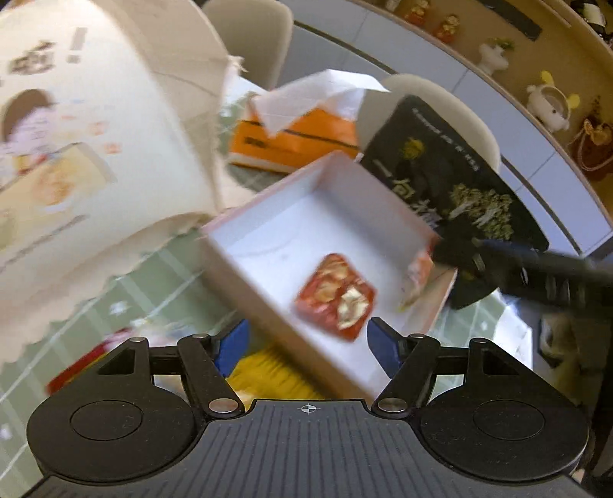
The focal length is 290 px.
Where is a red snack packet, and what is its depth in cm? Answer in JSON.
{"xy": [337, 297], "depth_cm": 26.8}
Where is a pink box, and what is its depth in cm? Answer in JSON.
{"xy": [253, 299], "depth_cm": 21.9}
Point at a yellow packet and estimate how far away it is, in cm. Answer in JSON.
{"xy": [268, 372], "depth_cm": 20.6}
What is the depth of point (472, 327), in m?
0.329
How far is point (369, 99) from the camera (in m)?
0.621
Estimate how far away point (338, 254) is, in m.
0.299
